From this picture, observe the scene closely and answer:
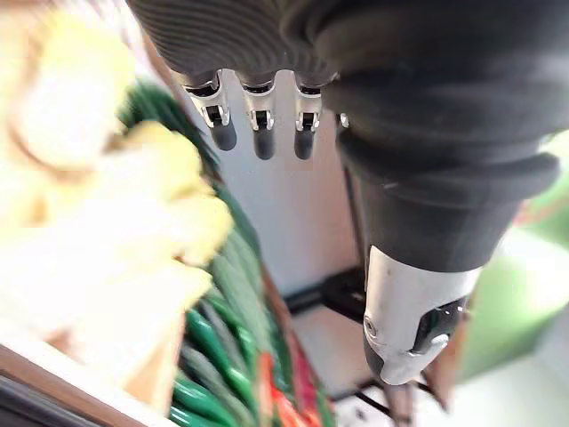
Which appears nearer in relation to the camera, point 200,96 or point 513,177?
point 513,177

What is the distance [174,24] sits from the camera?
0.078 m

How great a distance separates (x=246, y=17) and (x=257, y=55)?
1.4 cm

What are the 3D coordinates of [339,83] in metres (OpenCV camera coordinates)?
(0.010, -0.031, 0.061)

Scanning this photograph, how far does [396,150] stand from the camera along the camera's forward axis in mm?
64

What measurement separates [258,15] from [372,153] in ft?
0.156

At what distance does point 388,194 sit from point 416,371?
0.354 ft

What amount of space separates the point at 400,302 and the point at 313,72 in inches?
3.53

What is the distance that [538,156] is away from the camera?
62 millimetres

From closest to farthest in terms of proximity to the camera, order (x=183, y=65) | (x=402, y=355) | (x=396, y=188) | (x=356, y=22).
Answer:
(x=356, y=22) < (x=396, y=188) < (x=183, y=65) < (x=402, y=355)

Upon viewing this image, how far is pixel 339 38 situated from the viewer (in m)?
0.054

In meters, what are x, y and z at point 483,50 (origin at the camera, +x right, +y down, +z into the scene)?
(0.031, -0.028, 0.044)

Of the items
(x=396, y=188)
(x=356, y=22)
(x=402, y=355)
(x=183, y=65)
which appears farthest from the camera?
(x=402, y=355)

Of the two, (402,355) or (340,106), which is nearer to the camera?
(340,106)

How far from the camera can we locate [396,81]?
5.2 centimetres

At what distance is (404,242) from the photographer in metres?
0.084

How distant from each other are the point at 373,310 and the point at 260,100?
141 mm

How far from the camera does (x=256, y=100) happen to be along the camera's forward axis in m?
0.172

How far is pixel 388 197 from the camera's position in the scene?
0.243ft

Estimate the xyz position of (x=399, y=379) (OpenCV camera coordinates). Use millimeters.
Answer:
(55, 81, 140)

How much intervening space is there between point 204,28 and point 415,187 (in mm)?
74

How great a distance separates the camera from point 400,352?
12.3 centimetres

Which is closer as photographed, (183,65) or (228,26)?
(228,26)
